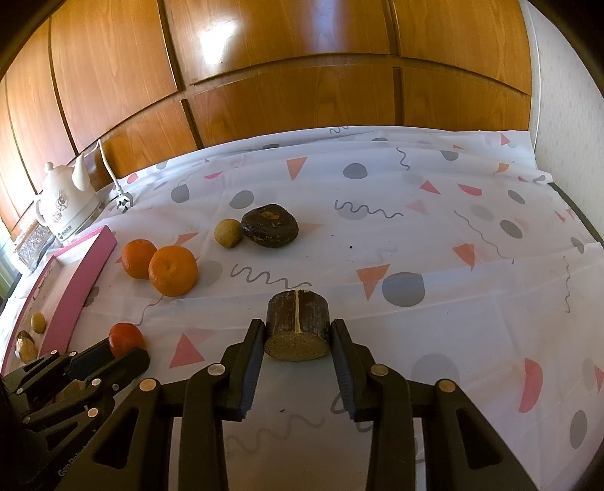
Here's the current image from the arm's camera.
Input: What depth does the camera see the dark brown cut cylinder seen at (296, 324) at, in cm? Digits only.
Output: 10.7
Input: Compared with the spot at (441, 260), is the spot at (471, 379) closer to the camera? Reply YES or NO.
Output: YES.
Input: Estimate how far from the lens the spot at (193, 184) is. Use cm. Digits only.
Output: 27.7
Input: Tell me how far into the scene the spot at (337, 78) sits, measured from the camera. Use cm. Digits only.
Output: 29.8
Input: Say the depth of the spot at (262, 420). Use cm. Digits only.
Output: 9.9
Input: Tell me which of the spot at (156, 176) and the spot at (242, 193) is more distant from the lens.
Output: spot at (156, 176)
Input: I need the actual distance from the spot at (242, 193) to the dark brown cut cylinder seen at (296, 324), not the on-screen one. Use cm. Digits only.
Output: 20.8
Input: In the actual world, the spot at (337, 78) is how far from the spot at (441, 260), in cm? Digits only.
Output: 34.6
